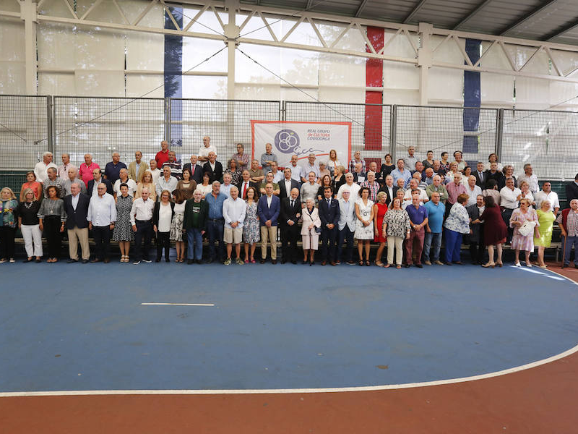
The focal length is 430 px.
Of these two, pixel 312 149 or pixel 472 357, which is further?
pixel 312 149

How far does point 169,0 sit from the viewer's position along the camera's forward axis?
1467 centimetres

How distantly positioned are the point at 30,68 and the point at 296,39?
895cm

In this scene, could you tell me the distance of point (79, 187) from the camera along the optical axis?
30.8 feet

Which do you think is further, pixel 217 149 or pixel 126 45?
pixel 126 45

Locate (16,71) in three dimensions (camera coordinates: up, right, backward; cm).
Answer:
(480, -901, -1426)

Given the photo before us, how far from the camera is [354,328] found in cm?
537

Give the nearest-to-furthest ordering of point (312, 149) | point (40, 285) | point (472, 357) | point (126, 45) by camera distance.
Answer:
point (472, 357)
point (40, 285)
point (312, 149)
point (126, 45)

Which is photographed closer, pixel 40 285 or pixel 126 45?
pixel 40 285

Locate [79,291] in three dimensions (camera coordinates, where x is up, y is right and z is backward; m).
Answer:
(-1.20, -3.40, -6.96)

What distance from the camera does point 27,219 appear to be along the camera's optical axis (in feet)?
30.9

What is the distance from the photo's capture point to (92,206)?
368 inches

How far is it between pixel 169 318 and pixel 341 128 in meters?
7.17

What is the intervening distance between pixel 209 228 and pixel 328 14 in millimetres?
10079

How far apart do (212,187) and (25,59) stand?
9.24 metres

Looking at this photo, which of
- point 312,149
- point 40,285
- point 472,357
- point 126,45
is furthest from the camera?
point 126,45

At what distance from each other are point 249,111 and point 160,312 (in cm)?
733

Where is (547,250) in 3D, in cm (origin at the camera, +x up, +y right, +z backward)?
(-95, 733, -1227)

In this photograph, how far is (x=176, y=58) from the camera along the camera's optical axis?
14854 millimetres

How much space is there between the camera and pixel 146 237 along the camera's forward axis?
954cm

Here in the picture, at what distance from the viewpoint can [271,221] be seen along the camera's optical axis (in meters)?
9.48

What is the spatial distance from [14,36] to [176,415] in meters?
15.5

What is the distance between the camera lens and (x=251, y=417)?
131 inches
